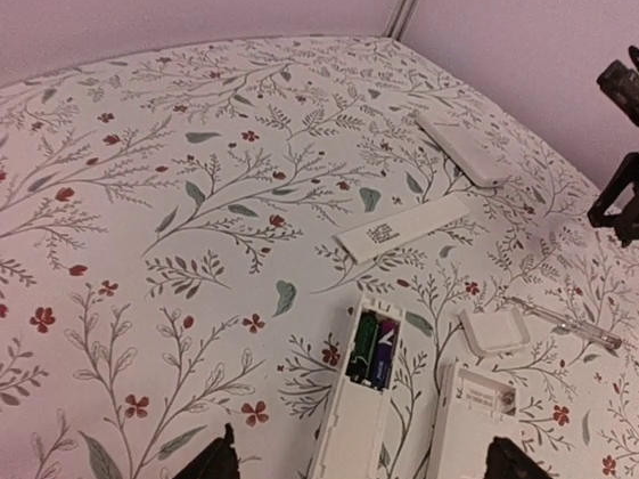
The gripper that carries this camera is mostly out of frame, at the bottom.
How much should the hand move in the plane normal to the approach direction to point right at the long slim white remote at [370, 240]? 0.2 inches to the right; 0.9 inches down
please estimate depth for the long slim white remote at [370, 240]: Roughly 11.4 inches
